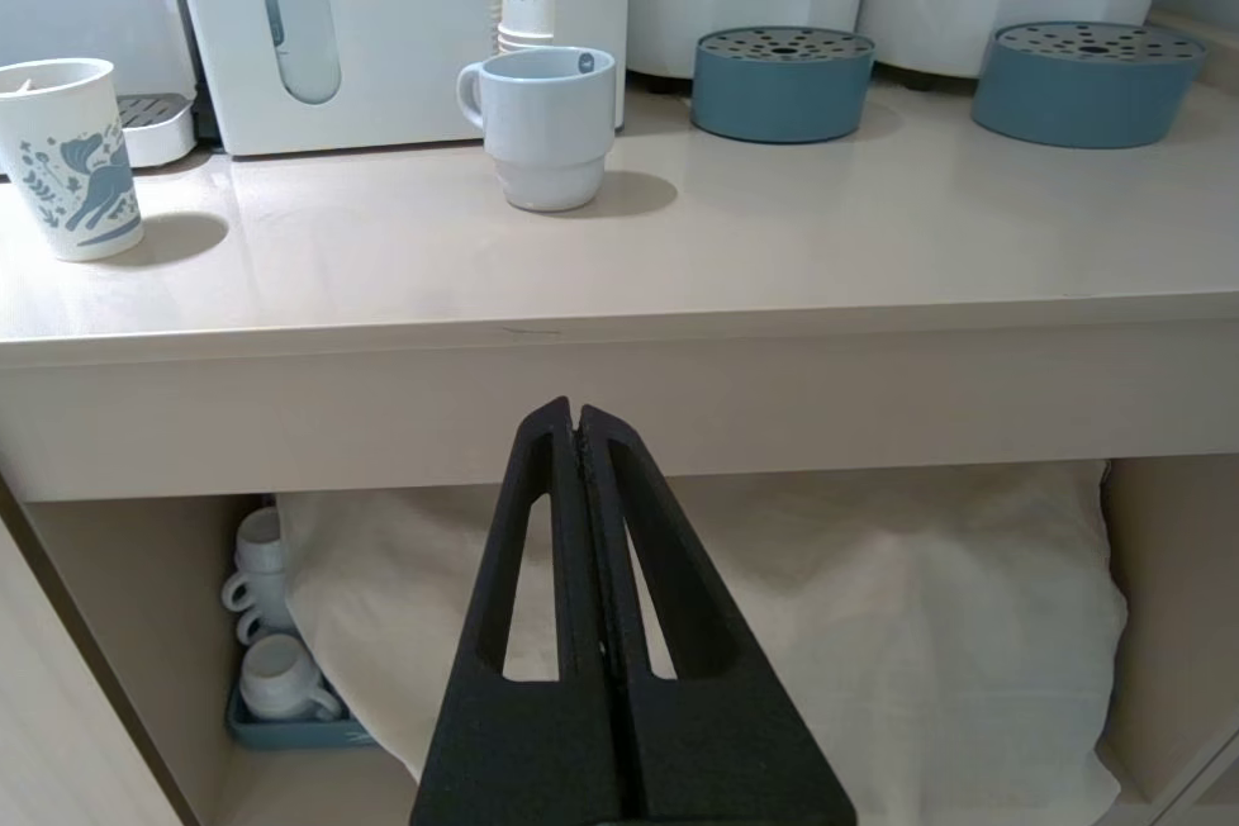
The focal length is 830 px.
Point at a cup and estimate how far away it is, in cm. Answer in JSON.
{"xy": [43, 109], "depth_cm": 39.9}
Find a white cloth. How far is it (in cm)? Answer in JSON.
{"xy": [916, 578], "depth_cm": 65.2}
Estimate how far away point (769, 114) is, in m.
0.55
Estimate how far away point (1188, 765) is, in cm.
65.8
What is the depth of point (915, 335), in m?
0.39
